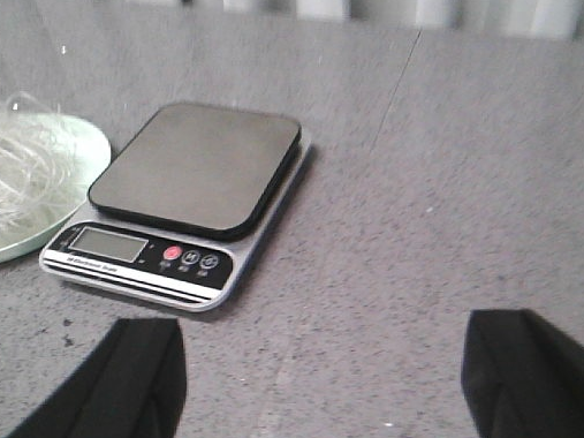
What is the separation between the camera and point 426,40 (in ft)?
2.098

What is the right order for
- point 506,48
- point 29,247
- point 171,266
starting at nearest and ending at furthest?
point 171,266 → point 29,247 → point 506,48

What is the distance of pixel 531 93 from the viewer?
550mm

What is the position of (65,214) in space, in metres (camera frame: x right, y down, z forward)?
(-0.175, -0.003, 0.447)

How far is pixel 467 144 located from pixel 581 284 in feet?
0.543

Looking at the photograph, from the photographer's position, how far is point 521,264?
403 millimetres

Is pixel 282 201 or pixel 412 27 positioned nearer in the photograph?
pixel 282 201

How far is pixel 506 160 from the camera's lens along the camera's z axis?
1.586 ft

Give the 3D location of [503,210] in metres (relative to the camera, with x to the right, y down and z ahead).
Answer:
(0.166, -0.007, 0.441)

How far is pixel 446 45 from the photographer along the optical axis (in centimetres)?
62.8

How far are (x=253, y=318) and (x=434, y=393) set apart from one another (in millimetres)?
126

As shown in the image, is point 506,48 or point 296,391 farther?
point 506,48

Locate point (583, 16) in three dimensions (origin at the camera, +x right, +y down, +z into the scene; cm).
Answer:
(32.2, -22.3, 61.5)

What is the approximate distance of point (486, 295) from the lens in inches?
15.22

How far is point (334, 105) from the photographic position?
56.1 cm

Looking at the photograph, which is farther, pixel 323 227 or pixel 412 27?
pixel 412 27

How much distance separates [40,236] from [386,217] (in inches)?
10.34

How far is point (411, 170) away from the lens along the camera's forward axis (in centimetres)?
48.4

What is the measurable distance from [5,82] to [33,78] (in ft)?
0.102

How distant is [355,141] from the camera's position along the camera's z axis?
0.518 metres

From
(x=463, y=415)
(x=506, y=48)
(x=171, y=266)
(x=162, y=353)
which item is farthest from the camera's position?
(x=506, y=48)

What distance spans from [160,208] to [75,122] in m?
0.177

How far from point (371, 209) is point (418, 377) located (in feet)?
0.487
